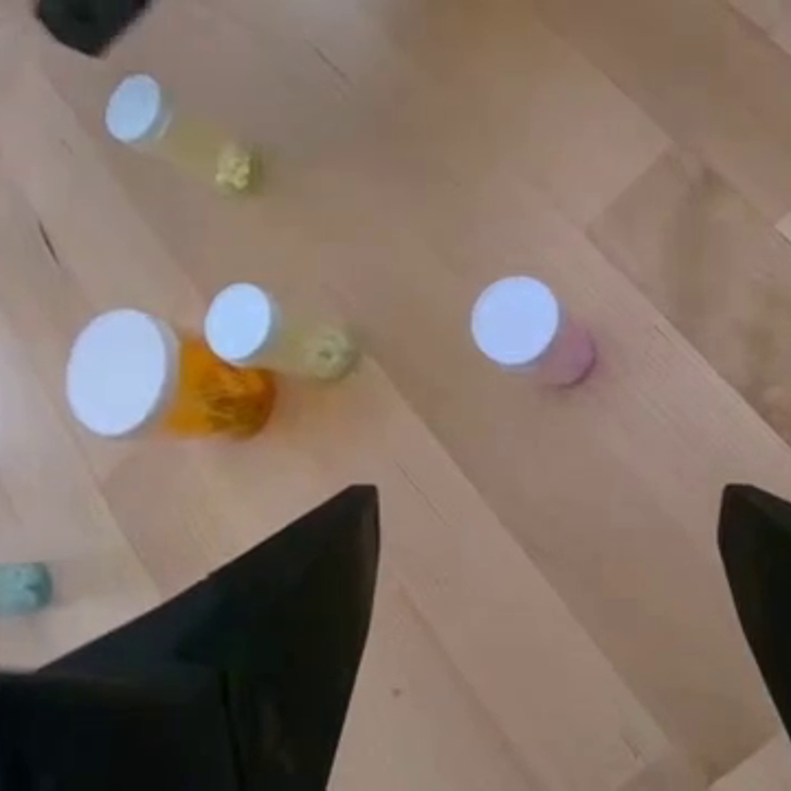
Bucketing x into two bins where bin 0 is the right half, which does the pale yellow-green small bottle at 181,139 fall in, column 1 or column 0? column 1
If a detector's box slid from the pale yellow-green small bottle at 181,139 onto the pinkish small bottle at 532,339 by mistake, did it slide right or left? right
